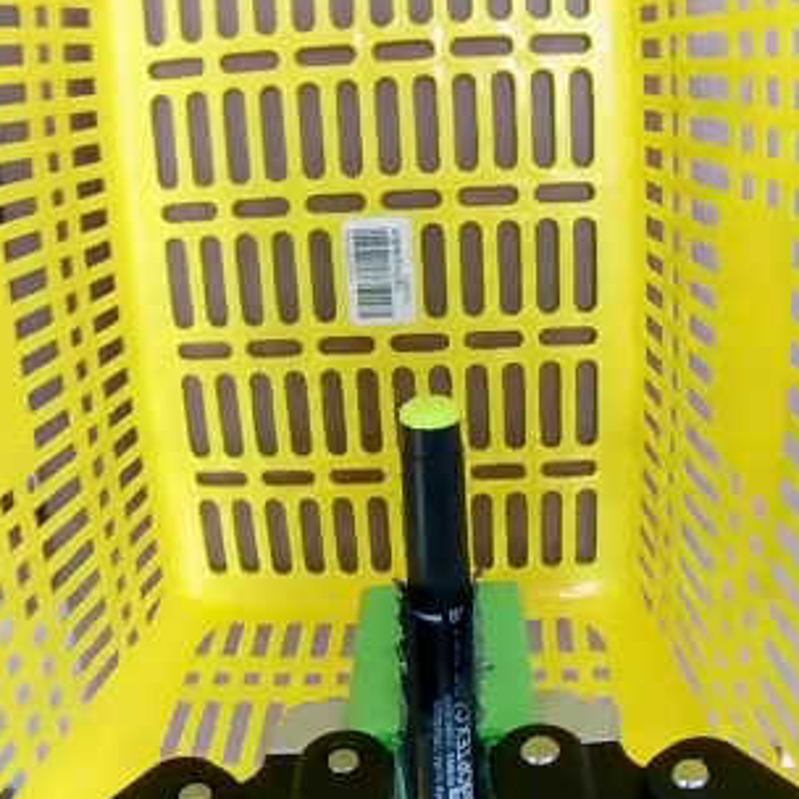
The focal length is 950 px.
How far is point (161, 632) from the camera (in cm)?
36.7
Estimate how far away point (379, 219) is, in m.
0.34
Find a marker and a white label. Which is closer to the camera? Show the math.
Marker: pixel (440, 603), depth ≈ 13.5 cm
White label: pixel (374, 243), depth ≈ 34.2 cm
Comparison: 13.5 < 34.2
Closer to the camera: marker
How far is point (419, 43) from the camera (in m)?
0.32
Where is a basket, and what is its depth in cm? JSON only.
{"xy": [182, 90], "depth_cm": 32.7}
